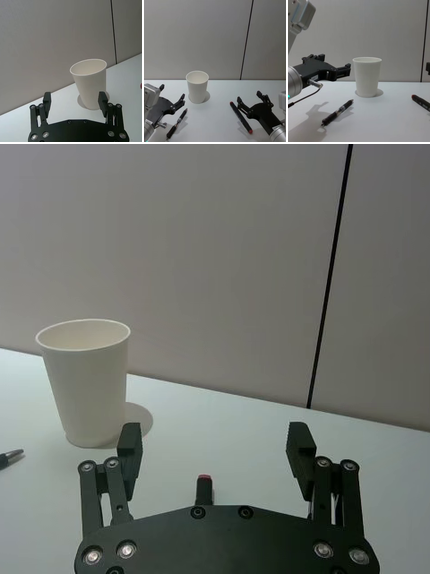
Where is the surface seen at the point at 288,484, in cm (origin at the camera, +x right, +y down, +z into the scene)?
(6.6, 11.4, 32.4)

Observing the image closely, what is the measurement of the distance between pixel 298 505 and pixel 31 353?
1.551ft

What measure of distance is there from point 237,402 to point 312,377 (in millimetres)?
97

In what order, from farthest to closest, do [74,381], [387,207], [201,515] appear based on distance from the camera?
[387,207] > [74,381] > [201,515]

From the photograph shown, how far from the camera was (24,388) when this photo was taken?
1.486 ft

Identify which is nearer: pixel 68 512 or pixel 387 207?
pixel 68 512

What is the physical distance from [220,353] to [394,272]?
21.2 centimetres

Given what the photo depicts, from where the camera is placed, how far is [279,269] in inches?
15.54

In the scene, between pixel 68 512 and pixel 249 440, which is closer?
pixel 68 512

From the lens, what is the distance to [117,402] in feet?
1.14

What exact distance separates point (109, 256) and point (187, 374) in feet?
0.62

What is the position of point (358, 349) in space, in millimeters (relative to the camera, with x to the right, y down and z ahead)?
(159, -11, 403)

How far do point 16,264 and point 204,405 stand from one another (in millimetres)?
350

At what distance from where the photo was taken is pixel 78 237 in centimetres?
45.4

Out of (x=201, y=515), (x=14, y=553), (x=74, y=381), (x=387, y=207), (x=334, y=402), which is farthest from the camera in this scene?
(x=334, y=402)

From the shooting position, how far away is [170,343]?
475 millimetres

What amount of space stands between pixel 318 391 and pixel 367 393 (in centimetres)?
5.5

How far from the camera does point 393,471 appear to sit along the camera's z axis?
349mm

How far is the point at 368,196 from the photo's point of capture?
0.34 m

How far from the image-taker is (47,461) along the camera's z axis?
32.8cm

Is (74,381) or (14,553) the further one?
(74,381)

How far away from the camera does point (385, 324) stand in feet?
1.26

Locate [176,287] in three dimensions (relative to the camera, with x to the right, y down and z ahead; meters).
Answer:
(-0.049, -0.089, 0.440)
